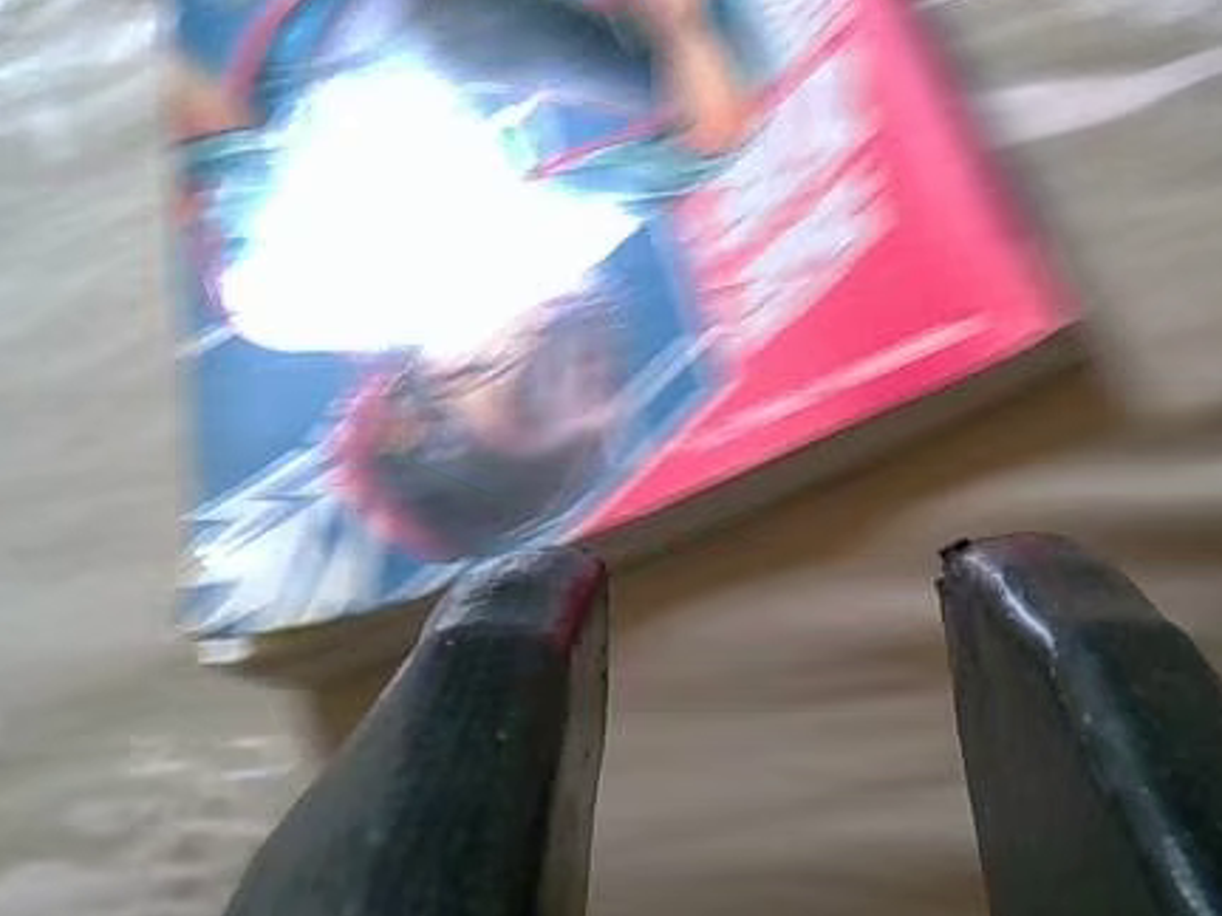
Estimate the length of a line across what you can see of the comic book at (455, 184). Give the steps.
Actual span ≈ 15.0 cm
Opposite edges: (177, 267), (928, 45)
Span in pixels = √((928 − 177)² + (267 − 45)²) = 783 px
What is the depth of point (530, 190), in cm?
20.1
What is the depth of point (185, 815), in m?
0.19
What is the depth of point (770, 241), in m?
0.18
